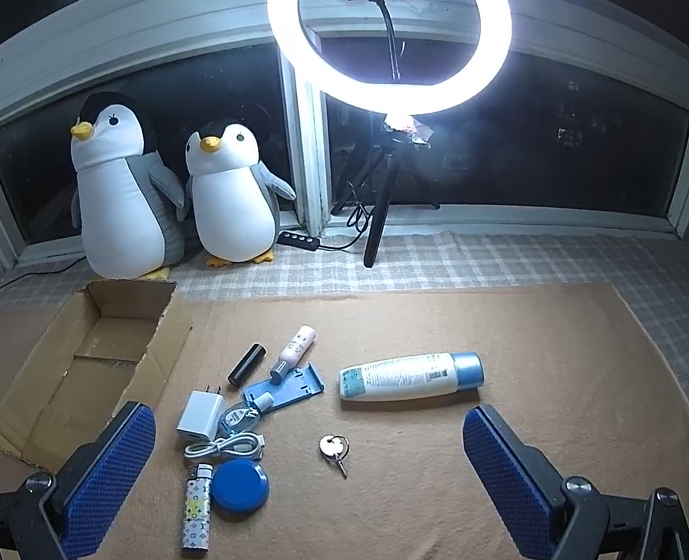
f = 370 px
Operator: Tell me which of the lotion bottle seen at (410, 375) and the spot at pixel (92, 476) sits nearer to the lens.
Robot: The spot at pixel (92, 476)
Operator: Of the spot at pixel (121, 543) and the spot at pixel (561, 440), which has the smaller depth?
Robot: The spot at pixel (121, 543)
Operator: Can you tell me which is farther away, the spot at pixel (433, 284) or the spot at pixel (476, 91)?
Robot: The spot at pixel (433, 284)
Operator: If I'm looking through this camera, how far away is the spot at pixel (598, 425)? Report lengths in centimetres. A rough figure will do.
Robot: About 30 centimeters
